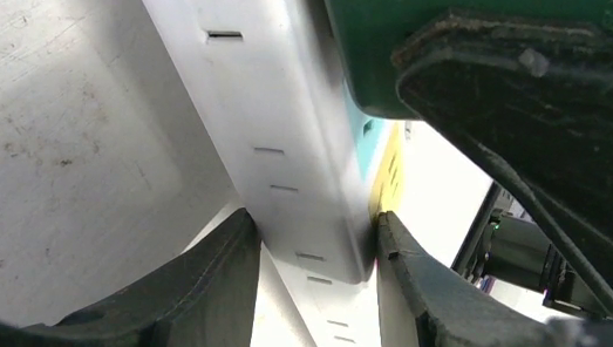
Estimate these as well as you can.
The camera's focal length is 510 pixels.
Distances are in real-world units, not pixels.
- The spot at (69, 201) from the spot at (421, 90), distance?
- 3.3 in
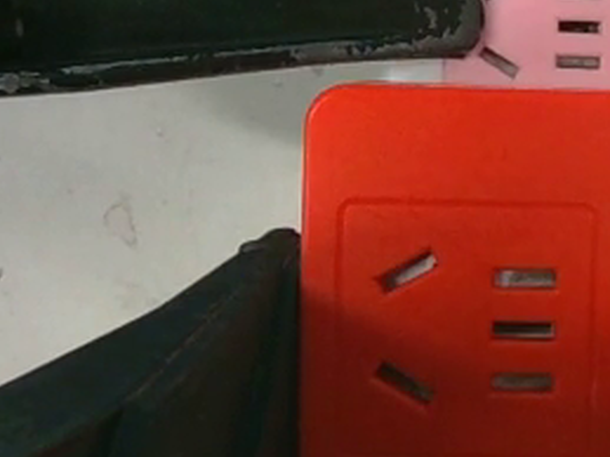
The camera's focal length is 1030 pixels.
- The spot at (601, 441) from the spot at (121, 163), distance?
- 7.8 in
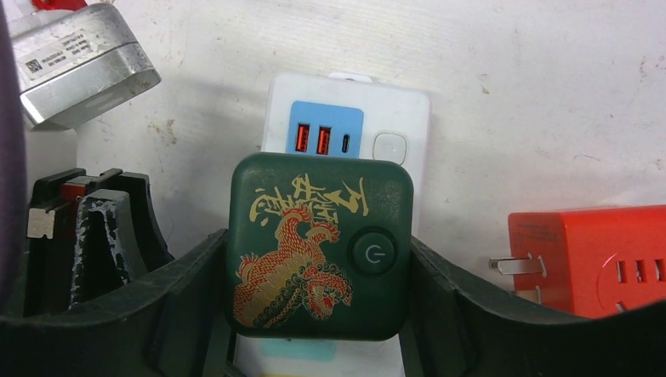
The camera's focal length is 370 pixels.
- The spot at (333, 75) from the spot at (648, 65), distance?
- 6.5 in
